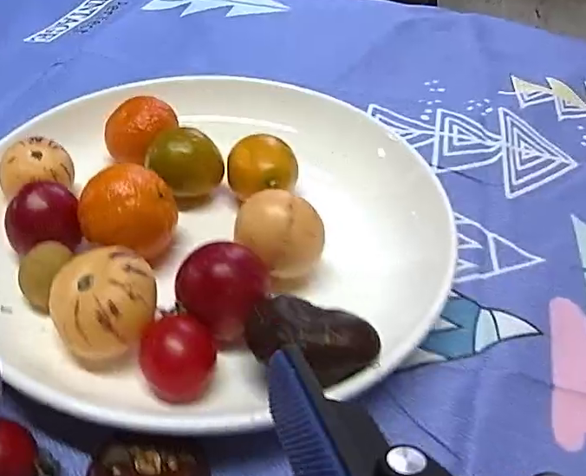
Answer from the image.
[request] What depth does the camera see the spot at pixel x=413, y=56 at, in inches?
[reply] 18.4 in
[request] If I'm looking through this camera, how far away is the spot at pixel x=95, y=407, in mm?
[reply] 159 mm
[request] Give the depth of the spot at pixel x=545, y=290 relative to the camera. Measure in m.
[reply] 0.264 m
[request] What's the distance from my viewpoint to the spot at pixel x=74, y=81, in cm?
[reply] 40.5 cm
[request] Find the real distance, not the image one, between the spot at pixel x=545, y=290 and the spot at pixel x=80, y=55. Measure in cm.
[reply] 42.5 cm
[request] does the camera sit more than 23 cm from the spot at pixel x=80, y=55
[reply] yes
